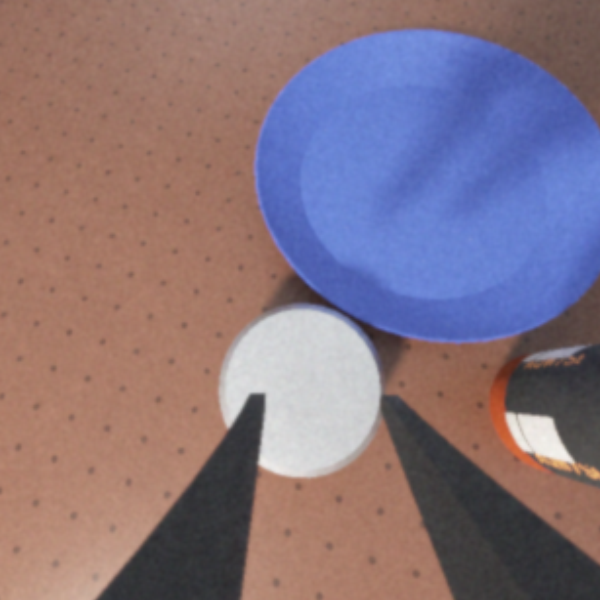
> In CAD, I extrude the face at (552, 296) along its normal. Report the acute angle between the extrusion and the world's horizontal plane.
54°
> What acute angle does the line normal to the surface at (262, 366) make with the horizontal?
90°
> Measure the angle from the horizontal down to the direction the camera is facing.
75°
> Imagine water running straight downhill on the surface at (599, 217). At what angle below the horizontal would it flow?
36°
